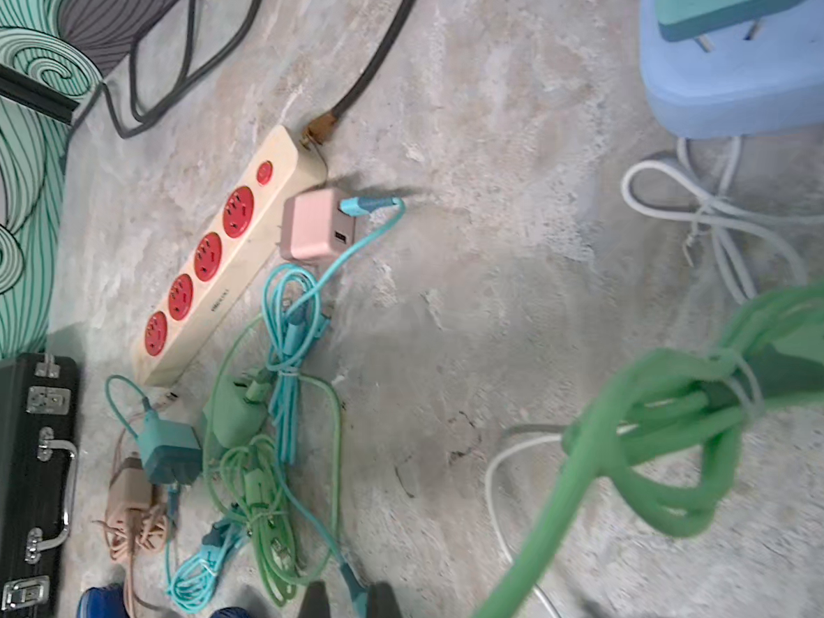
**Question:** If the camera's near clipping plane were pushed steadily outward, which of the pale blue socket block at x=785, y=73 or the power strip would get clipped first?
**Answer:** the pale blue socket block

**Question:** Reading the image line by line, starting at the top like a page of text, which of the adapter or the pale blue socket block at x=785, y=73 comes earlier?
**Answer:** the pale blue socket block

**Question:** To guard the adapter against a sideways collision with the pale blue socket block at x=785, y=73, on which side of the adapter should a bumper go, right or left?
**Answer:** right

**Question:** Which way should the power strip slide to reach the farther side edge of the photo, right or left?
**Answer:** right

**Question:** To line the pale blue socket block at x=785, y=73 up horizontally with the power strip in the image, which way should it not slide, right or left?
**Answer:** right

**Question:** Suppose both were swapped for identical balls at the same spots. Which ball would appear tinier, the adapter or the pale blue socket block at x=785, y=73?
**Answer:** the adapter

